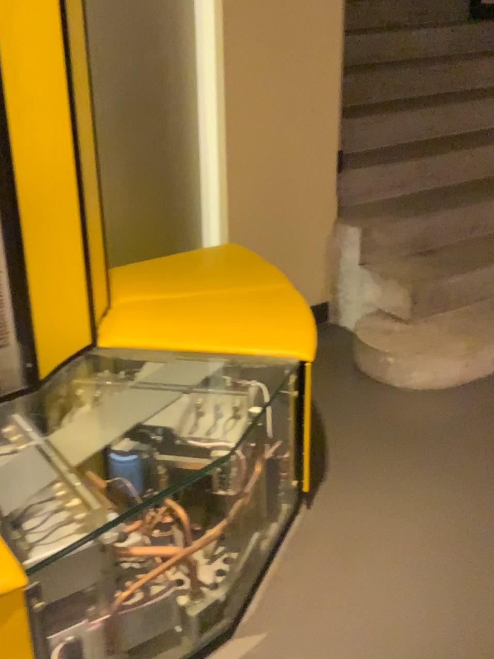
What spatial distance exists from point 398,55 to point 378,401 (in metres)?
2.61

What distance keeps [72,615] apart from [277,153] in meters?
2.08

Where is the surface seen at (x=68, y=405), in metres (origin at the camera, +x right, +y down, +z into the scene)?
(-0.46, 0.19, 2.12)

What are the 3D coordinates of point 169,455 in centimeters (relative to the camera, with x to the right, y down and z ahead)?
(-18, 29, 191)

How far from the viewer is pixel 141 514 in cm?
187

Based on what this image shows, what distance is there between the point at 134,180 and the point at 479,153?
1939mm

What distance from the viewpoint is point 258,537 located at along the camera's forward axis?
2151mm

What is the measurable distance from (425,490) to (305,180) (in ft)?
4.53

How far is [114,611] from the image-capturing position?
170cm

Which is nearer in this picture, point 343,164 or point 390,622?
point 390,622

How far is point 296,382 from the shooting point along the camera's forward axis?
7.50ft

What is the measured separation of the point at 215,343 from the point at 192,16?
1.37m

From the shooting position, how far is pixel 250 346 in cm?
223

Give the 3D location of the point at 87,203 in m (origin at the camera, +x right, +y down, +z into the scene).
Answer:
(-0.41, -0.32, 2.10)

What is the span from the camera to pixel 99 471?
1813 millimetres

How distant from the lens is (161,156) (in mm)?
3105

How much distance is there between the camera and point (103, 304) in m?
2.44

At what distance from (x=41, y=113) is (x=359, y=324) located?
165 centimetres

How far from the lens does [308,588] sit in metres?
2.10
